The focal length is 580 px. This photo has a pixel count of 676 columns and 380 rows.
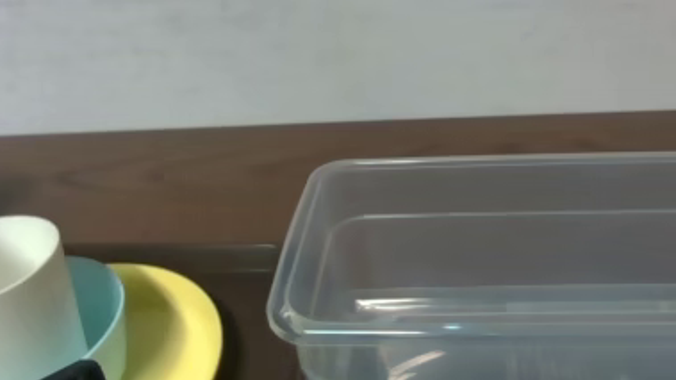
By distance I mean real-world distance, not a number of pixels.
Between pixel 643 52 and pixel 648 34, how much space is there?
0.017 metres

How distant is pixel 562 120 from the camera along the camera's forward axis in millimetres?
571

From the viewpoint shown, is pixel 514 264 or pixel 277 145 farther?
pixel 277 145

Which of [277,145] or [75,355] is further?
[277,145]

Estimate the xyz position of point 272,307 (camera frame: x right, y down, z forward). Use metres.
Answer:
(-0.024, 0.044, 0.217)

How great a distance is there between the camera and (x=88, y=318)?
32.2 cm

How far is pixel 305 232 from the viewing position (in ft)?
0.852

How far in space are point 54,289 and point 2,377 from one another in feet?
0.144

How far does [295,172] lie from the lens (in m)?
0.531

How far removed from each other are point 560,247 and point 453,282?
0.067 m

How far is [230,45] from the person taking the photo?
59.2cm

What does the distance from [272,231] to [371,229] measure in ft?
0.472

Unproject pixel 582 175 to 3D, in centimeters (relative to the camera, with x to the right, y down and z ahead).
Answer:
(12.9, -0.8, 29.4)

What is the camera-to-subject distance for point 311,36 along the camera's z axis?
1.892 feet

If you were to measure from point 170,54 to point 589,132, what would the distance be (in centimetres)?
42.4

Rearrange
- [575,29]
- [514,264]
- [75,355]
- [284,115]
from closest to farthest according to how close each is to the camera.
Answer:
[75,355] < [514,264] < [575,29] < [284,115]

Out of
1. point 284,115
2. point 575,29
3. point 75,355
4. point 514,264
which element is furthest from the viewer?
point 284,115

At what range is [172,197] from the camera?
0.513 m

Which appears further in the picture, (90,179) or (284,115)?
(284,115)

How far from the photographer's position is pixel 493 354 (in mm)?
204

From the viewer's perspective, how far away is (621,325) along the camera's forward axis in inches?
7.66

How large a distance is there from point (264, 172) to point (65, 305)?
0.267 meters

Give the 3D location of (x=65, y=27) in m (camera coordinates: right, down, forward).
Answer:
(-0.271, -0.162, 0.605)
